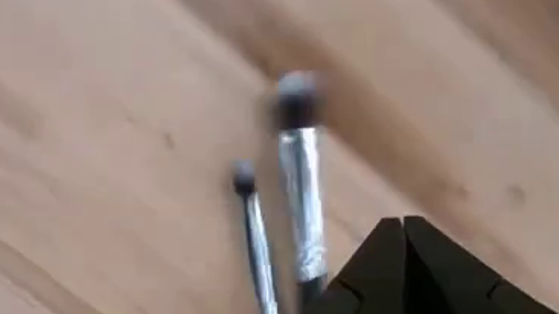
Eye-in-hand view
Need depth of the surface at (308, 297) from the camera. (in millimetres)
138mm
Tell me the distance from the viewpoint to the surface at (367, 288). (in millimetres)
70mm
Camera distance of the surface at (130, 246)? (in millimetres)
147mm
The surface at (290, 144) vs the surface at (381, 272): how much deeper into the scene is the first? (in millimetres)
54mm
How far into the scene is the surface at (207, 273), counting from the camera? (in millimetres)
145mm
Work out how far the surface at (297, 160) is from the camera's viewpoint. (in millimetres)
129mm
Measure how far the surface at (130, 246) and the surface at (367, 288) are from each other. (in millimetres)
94mm
